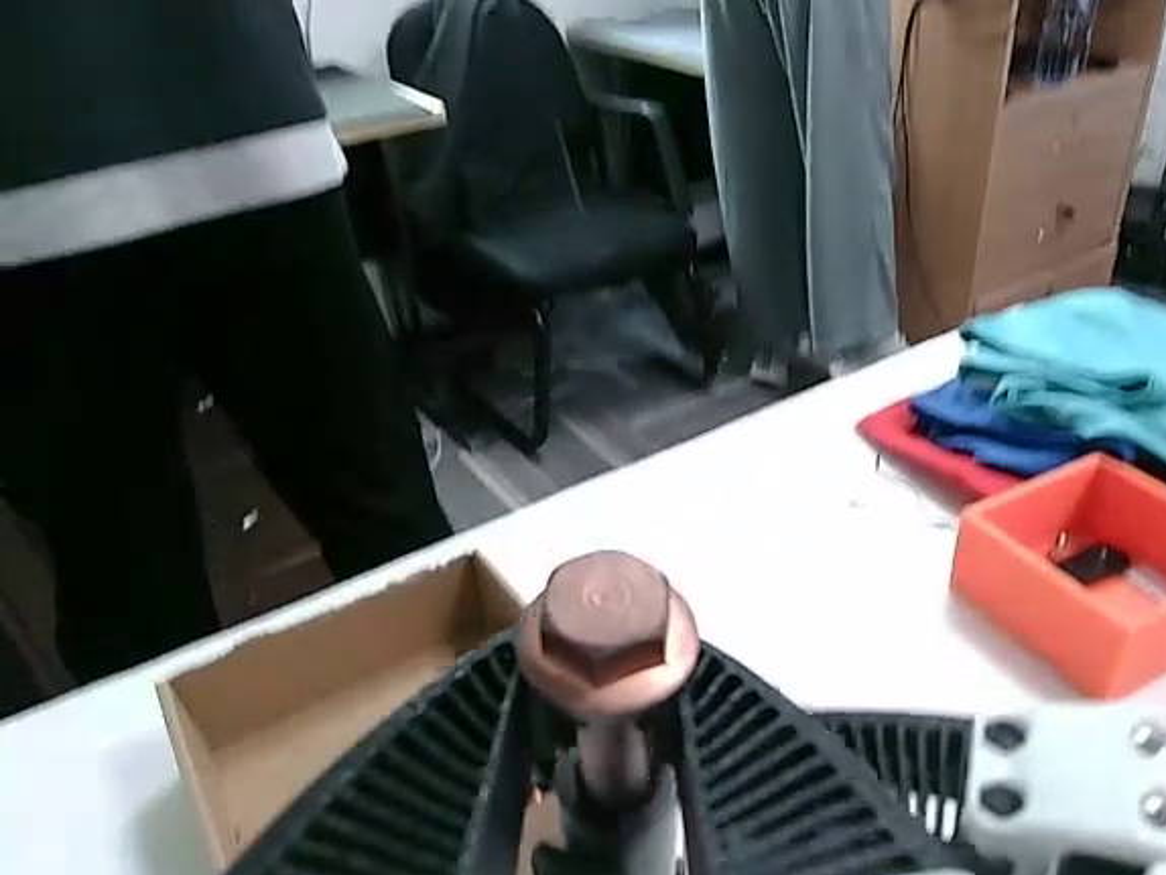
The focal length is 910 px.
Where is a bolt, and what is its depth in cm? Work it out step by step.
Pixel: (602, 599)
Opposite edges: (605, 553), (605, 683)
Span in pixels = 683 - 553 = 130 px
True span ≈ 1.7 cm
Distance from the camera = focal length × true span / span in pixels = 910 × 1.7 / 130 = 11.9 cm
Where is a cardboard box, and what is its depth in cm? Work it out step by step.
Pixel: (265, 719)
Opposite edges: (186, 782), (440, 566)
Span in pixels = √((440 - 186)² + (782 - 566)²) = 333 px
True span ≈ 14.3 cm
Distance from the camera = focal length × true span / span in pixels = 910 × 14.3 / 333 = 39.1 cm
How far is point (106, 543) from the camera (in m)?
0.878
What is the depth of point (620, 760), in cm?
12.6
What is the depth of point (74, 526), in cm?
85.7
